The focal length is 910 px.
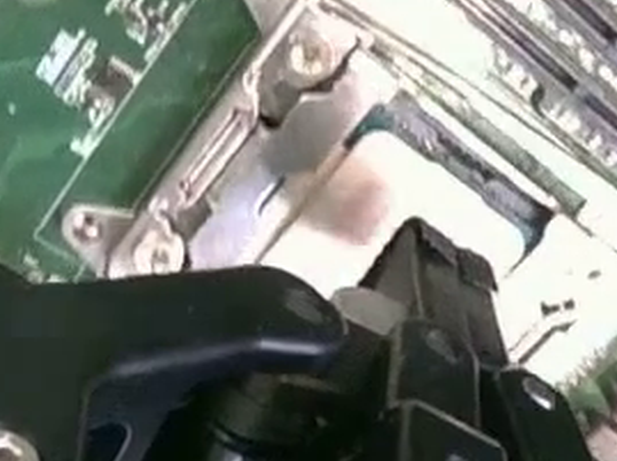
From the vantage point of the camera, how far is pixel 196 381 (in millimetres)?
100

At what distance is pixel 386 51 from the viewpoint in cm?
16.0

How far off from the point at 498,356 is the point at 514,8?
0.201ft

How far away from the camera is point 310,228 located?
0.17 m

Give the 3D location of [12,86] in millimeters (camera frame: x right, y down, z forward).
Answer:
(-51, -24, 163)

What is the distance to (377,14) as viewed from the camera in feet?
0.52

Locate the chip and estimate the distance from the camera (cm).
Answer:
(384, 200), 16.7 cm

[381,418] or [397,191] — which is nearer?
[381,418]

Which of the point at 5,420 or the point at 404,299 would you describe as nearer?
the point at 5,420

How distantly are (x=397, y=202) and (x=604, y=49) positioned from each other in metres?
0.05

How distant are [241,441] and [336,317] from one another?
0.02m

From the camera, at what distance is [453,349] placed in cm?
12.6

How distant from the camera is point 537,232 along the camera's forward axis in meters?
0.17

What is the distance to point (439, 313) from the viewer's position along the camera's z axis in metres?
0.14

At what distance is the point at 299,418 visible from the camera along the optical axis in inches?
4.38

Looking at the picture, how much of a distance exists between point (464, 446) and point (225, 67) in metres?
0.09

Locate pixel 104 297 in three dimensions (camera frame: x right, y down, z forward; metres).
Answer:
(-0.022, 0.007, 0.100)

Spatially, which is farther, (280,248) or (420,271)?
(280,248)
